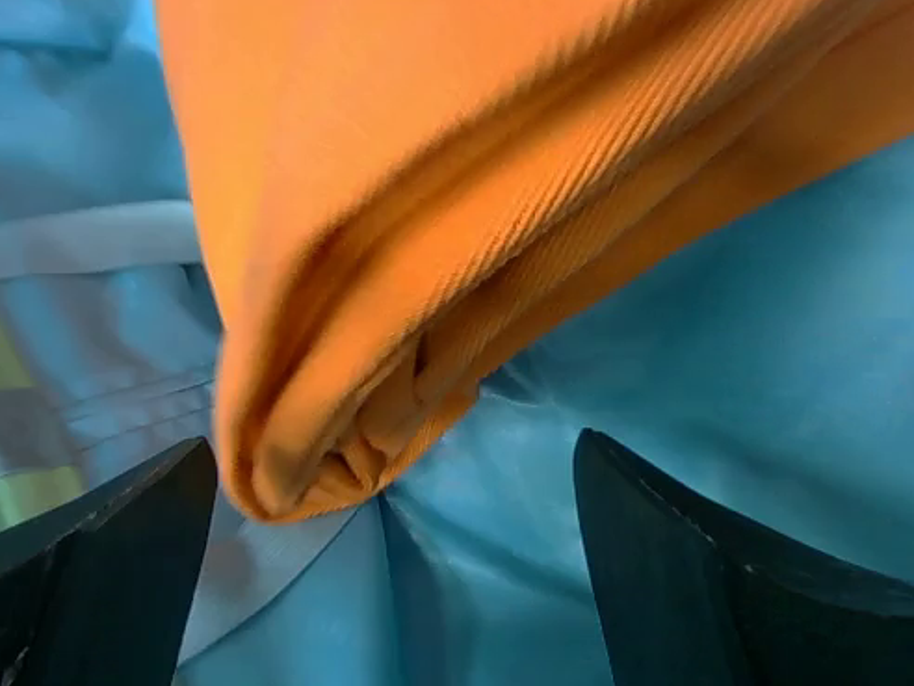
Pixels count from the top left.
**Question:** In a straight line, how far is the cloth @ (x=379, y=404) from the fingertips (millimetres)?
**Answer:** 10 mm

